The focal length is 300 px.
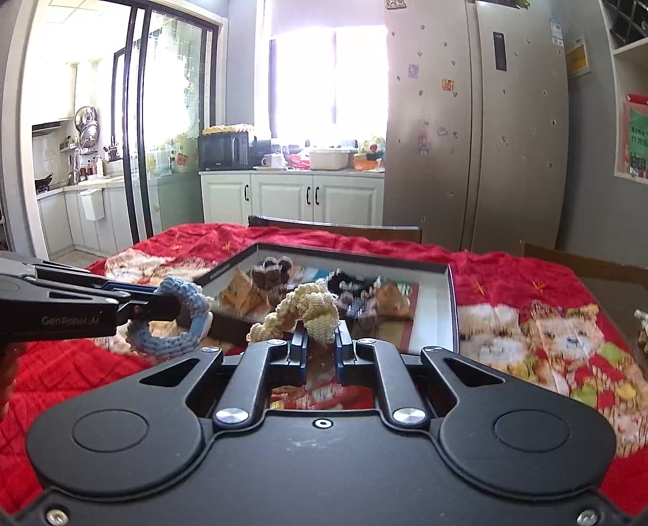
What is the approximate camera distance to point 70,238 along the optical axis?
2699 mm

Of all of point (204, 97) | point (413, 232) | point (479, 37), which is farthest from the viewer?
point (204, 97)

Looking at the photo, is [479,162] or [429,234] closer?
[479,162]

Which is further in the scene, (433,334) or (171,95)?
(171,95)

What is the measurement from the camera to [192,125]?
6.740 ft

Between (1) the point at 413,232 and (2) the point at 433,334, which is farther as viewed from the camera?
(1) the point at 413,232

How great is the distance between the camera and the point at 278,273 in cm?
40.9

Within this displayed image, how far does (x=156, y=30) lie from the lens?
5.360ft

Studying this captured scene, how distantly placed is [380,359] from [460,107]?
4.516ft

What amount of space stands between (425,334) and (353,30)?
2.316 m

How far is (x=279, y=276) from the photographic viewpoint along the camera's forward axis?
41.1 centimetres

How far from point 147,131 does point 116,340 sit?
77.50 inches

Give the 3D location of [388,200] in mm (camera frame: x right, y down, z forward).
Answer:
(309, -254, 1376)

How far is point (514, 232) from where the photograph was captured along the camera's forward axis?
121.1cm

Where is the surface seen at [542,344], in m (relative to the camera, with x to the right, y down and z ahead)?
(0.266, 0.109, 0.280)

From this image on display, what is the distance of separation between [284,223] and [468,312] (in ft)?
1.769

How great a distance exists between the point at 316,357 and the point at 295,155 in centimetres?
202.3

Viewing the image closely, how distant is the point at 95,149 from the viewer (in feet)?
9.420

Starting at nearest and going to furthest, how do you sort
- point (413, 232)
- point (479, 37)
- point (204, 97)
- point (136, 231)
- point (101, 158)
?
point (413, 232) < point (479, 37) < point (136, 231) < point (204, 97) < point (101, 158)

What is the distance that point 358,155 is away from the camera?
1.871m

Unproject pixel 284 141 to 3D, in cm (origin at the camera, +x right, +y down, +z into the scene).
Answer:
(-27.5, -83.9, 212.4)

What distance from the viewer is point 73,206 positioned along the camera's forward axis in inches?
99.05

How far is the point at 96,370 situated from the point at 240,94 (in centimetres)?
241.7
